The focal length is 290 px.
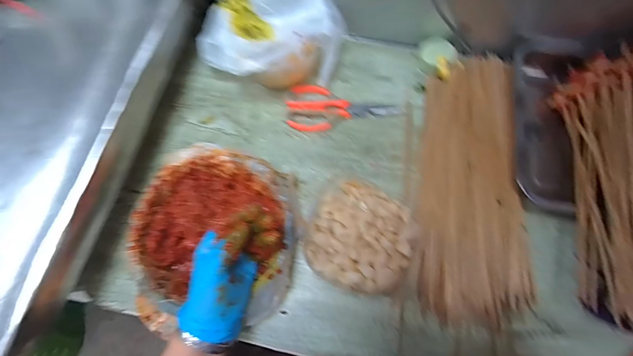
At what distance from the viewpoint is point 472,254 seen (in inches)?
16.90

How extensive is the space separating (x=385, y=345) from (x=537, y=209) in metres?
0.292

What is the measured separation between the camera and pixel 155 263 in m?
0.391

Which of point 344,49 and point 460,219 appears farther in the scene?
point 344,49

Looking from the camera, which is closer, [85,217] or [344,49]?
[85,217]

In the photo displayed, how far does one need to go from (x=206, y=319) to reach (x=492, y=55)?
61.4 centimetres

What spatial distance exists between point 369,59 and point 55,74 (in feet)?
1.670

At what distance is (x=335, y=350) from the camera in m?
0.402

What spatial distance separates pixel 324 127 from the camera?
502 millimetres

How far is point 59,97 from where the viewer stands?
0.421 m

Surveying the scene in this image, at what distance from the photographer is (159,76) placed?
0.461 metres

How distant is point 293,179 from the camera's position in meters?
0.453

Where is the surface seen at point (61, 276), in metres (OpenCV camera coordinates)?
(-0.313, 0.121, 0.361)

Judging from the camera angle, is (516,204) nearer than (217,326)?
No

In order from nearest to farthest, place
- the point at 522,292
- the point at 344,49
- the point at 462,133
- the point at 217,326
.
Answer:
the point at 217,326, the point at 522,292, the point at 462,133, the point at 344,49

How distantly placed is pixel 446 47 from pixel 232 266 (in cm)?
50.3

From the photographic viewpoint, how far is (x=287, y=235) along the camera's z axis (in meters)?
0.388

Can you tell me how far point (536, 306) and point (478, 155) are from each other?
0.769ft

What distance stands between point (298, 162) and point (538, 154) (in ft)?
1.287

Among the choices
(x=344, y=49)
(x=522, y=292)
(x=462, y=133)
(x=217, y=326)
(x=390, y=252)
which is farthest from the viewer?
(x=344, y=49)

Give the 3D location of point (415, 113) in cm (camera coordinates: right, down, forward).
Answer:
(17.3, -11.2, 51.5)

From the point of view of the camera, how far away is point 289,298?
1.377 feet

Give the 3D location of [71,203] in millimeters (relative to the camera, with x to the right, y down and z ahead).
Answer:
(-293, 31, 353)
